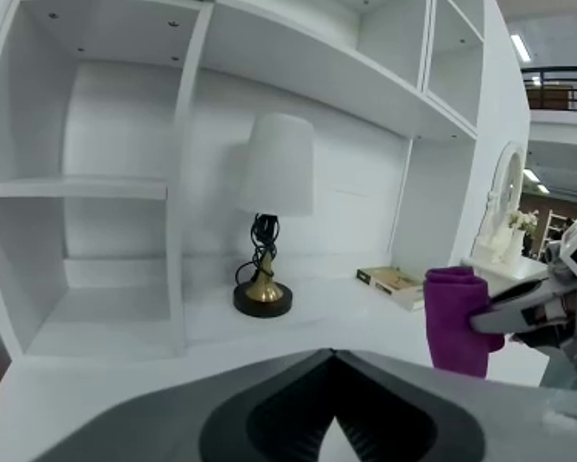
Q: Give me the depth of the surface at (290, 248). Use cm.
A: about 64.8cm
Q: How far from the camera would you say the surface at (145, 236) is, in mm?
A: about 494mm
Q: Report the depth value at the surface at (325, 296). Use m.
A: about 0.584m
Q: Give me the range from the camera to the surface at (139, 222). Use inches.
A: about 19.0in
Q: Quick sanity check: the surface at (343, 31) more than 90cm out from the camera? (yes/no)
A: no
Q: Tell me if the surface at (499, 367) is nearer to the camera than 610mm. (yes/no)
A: yes
